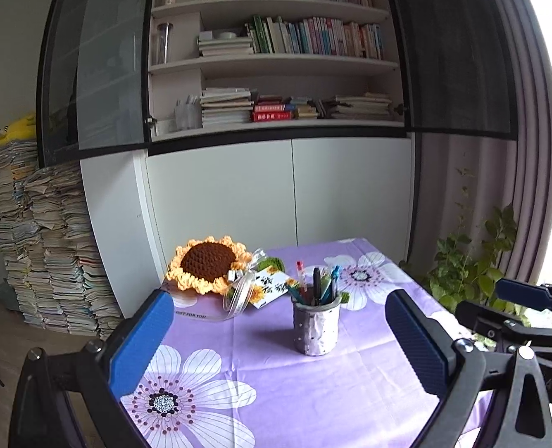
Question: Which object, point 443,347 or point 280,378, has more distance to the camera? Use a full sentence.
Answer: Of point 443,347 and point 280,378, the more remote from the camera is point 280,378.

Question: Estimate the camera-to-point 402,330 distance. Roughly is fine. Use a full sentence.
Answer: Relative to the camera, point 402,330 sits at a depth of 0.09 m.

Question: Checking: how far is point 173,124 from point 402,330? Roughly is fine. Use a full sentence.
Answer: Between point 173,124 and point 402,330, the distance is 0.95 m.

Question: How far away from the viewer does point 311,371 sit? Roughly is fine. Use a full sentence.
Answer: Point 311,371 is at a depth of 0.32 m.

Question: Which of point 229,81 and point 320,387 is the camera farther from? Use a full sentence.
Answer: Depth comparison of point 229,81 and point 320,387: the farther is point 229,81.

